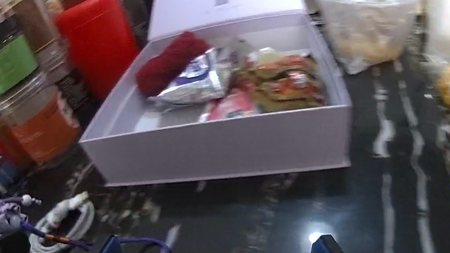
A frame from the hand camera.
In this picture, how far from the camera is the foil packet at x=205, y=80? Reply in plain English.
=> The foil packet at x=205, y=80 is at a depth of 29.0 centimeters.
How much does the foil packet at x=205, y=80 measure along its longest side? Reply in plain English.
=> The actual length of the foil packet at x=205, y=80 is close to 8.0 centimeters.
